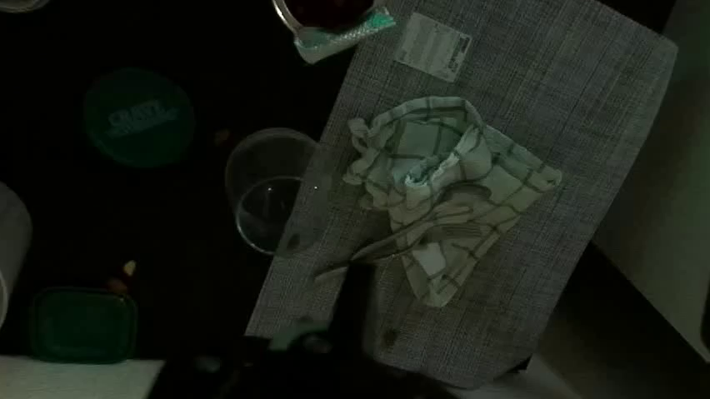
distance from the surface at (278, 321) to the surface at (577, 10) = 38 cm
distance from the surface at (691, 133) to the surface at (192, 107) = 50 cm
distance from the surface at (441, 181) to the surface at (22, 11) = 32 cm
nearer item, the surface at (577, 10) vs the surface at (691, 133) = the surface at (577, 10)
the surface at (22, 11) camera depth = 45 cm
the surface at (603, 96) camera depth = 51 cm
